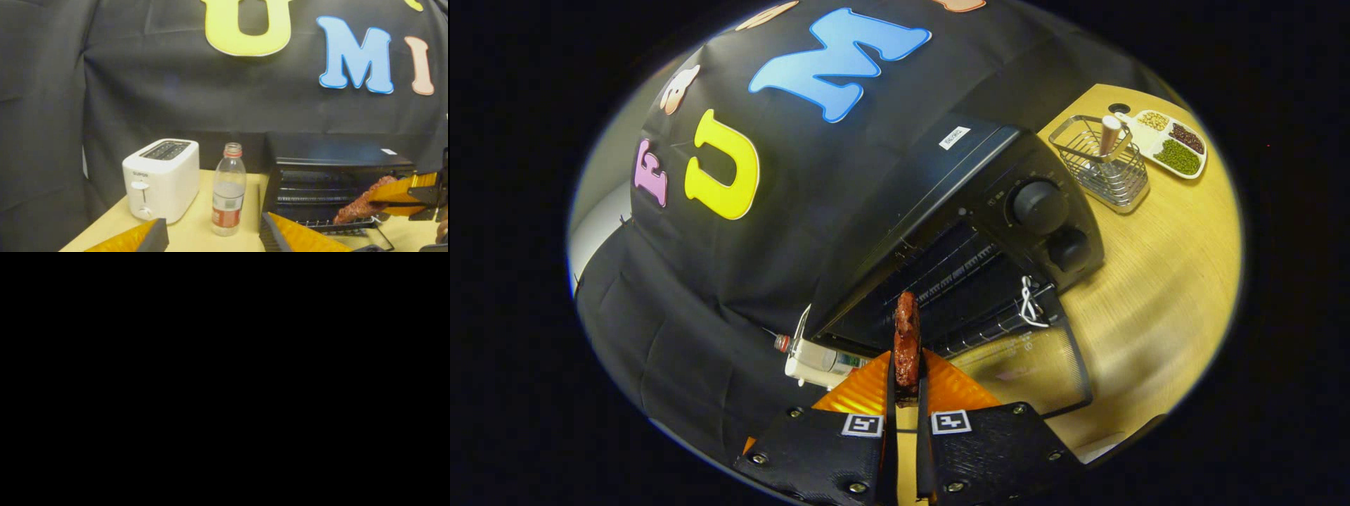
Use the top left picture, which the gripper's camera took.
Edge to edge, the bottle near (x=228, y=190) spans 6.4 centimeters.
